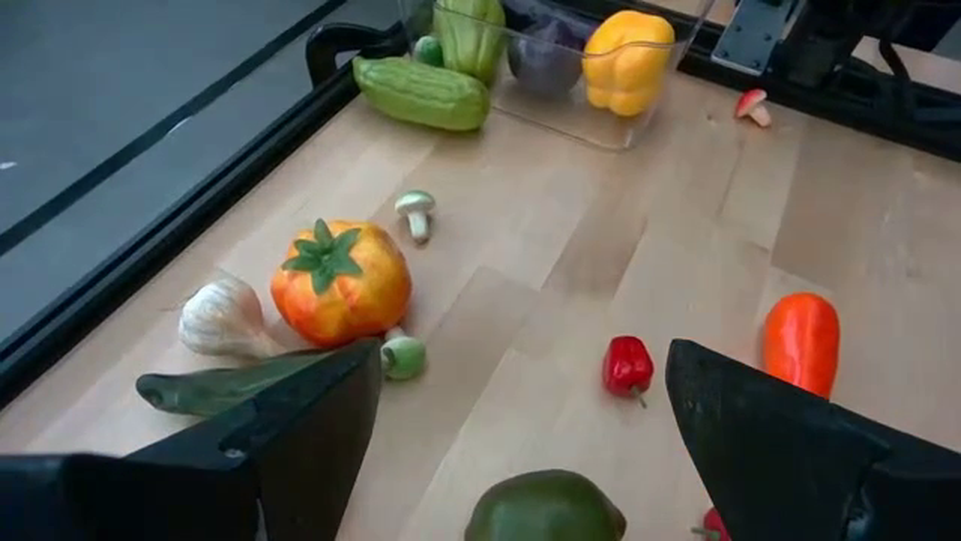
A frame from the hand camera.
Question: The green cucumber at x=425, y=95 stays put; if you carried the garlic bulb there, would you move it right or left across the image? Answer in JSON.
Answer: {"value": "right"}

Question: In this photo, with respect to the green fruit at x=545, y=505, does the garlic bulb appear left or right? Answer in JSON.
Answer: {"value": "left"}

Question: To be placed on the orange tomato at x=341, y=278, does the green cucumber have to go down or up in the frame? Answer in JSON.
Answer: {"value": "down"}

